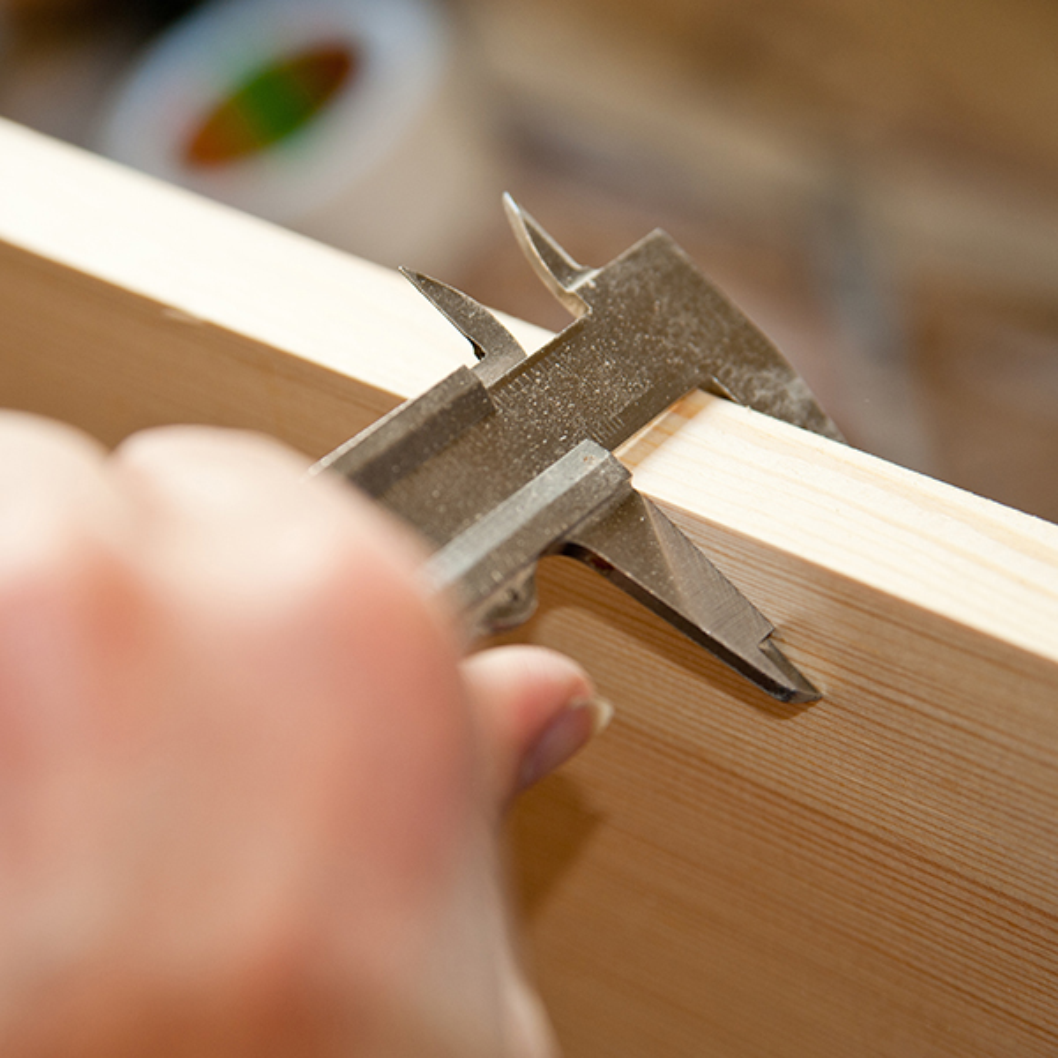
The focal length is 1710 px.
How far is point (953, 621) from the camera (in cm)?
19.5
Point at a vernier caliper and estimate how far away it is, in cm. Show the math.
Location: (565, 434)
Endpoints: (406, 402), (836, 434)
Span in the image = √((836 - 406)² + (434 - 402)²) = 431 px
Physical span ≈ 5.2 cm
Depth = focal length · physical span / span in the image = 1710 · 5.2 / 431 = 20.6 cm
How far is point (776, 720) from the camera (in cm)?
22.4
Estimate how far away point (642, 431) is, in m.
0.218
